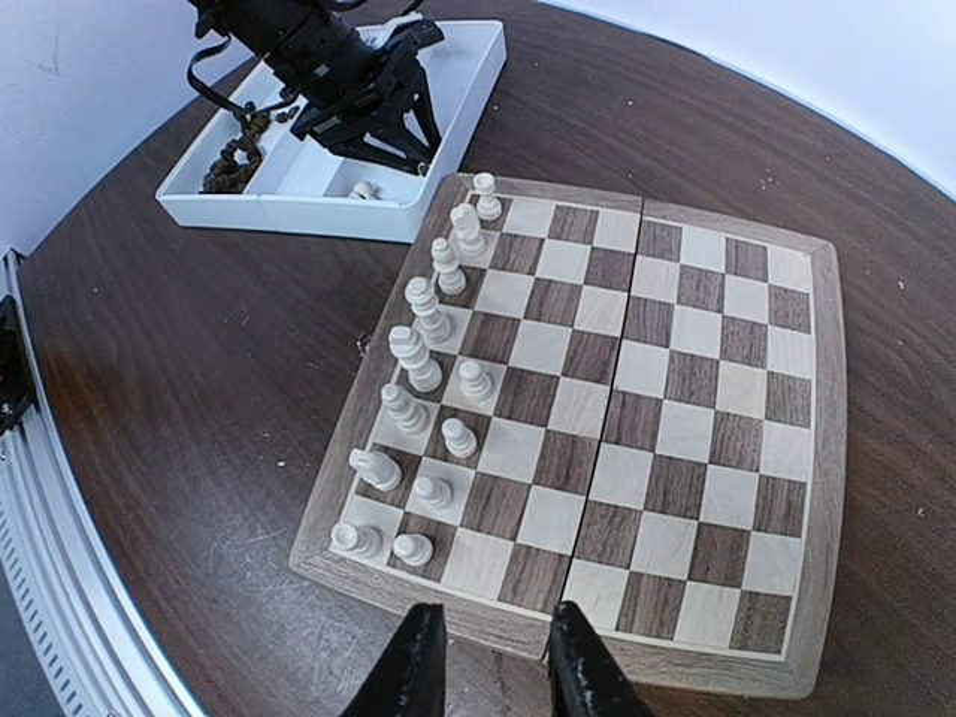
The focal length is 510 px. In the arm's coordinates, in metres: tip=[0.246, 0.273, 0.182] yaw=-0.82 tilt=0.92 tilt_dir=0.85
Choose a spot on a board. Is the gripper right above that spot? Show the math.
Board: at (652, 481)
Going straight down, the gripper lands at: (533, 616)
Offset right in the image ~ 0.063 m
Offset up in the image ~ 0.063 m
Image right, in the arm's axes = (cos(yaw), sin(yaw)) = (cos(-0.82), sin(-0.82)) = (0.682, -0.731)
Image up, in the arm's axes = (-sin(yaw), cos(yaw)) = (0.731, 0.682)
Move = offset right * image right + offset up * image up = 0.063 * (0.682, -0.731) + 0.063 * (0.731, 0.682) = (0.089, -0.003) m
New position = tip + move = (0.246, 0.273) + (0.089, -0.003) = (0.335, 0.270) m
Distance to move = sqrt(0.089**2 + (-0.003)**2) = 0.089 m
Lined up (within 0.02 m)? 0.089 >= 0.02, so no
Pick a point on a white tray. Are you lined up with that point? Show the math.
White tray: at (296, 175)
Going straight down, the gripper lands at: (533, 616)
Offset right in the image ~ -0.192 m
Offset up in the image ~ 0.347 m
Image right, in the arm's axes = (cos(yaw), sin(yaw)) = (cos(-0.82), sin(-0.82)) = (0.682, -0.731)
Image up, in the arm's axes = (-sin(yaw), cos(yaw)) = (0.731, 0.682)
Move = offset right * image right + offset up * image up = -0.192 * (0.682, -0.731) + 0.347 * (0.731, 0.682) = (0.123, 0.377) m
New position = tip + move = (0.246, 0.273) + (0.123, 0.377) = (0.369, 0.650) m
Distance to move = sqrt(0.123**2 + 0.377**2) = 0.397 m
Lined up (within 0.02 m)? 0.397 >= 0.02, so no
